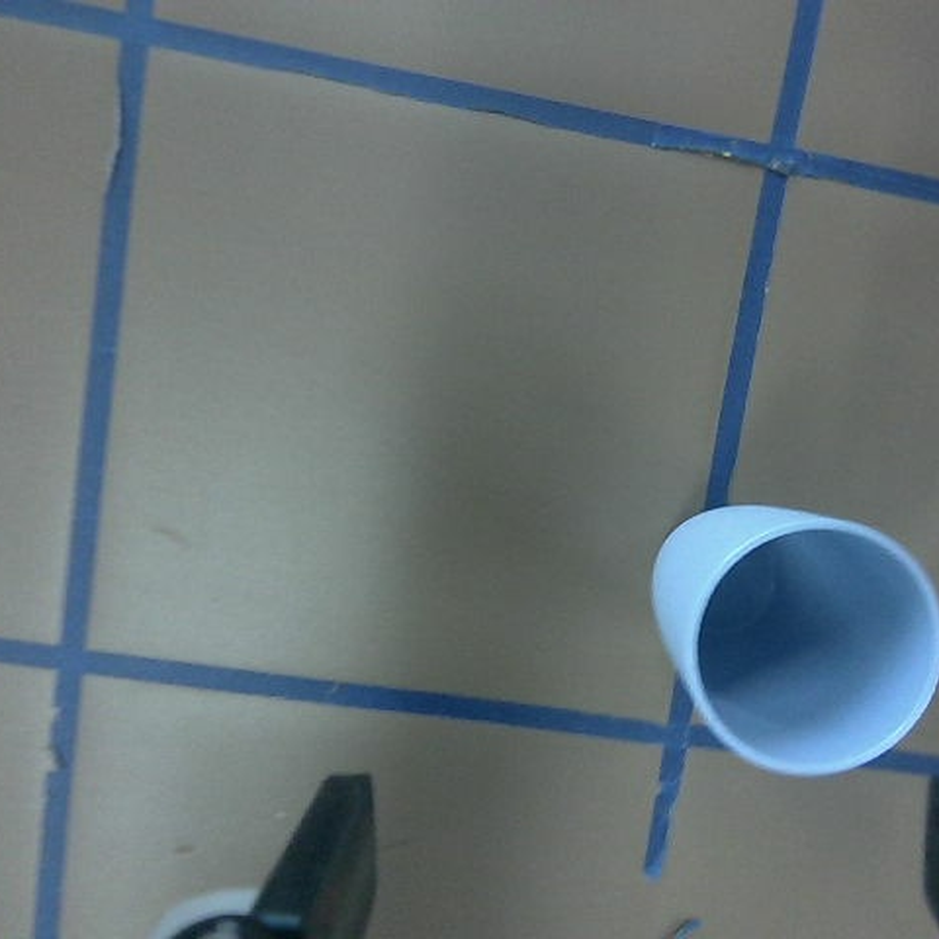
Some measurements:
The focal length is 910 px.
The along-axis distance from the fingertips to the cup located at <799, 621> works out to 18.5 cm.
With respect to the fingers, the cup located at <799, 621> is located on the right.
